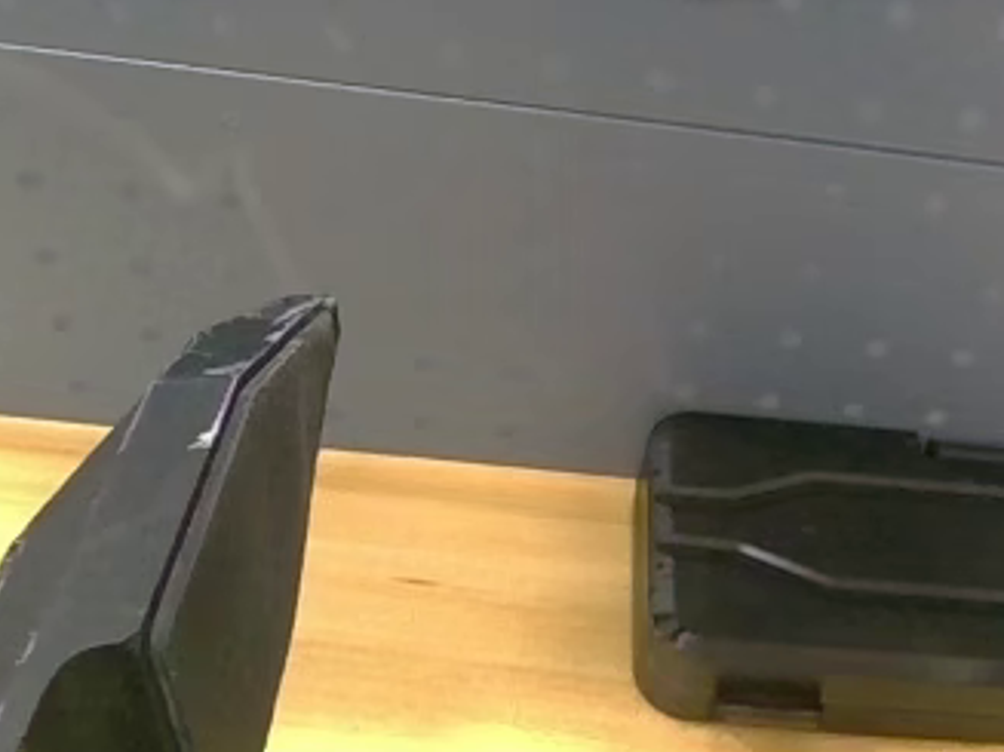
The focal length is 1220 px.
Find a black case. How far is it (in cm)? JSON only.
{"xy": [845, 581], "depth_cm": 30.9}
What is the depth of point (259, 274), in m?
0.32
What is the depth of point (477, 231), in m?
0.31
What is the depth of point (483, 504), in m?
0.35
